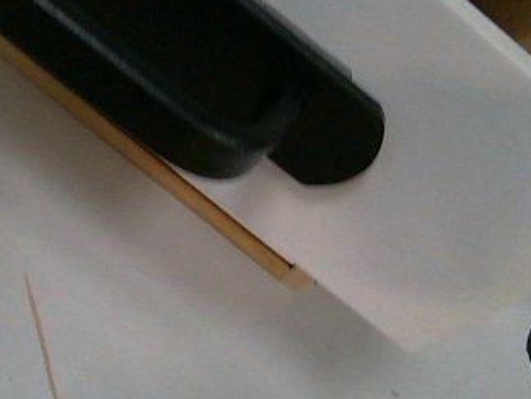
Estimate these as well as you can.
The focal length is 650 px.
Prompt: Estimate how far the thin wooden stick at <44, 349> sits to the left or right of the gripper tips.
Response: 67 millimetres to the left.

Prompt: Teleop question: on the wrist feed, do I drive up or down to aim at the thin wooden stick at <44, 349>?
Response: Down.

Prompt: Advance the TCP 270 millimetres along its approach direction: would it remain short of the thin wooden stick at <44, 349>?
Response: Nope.

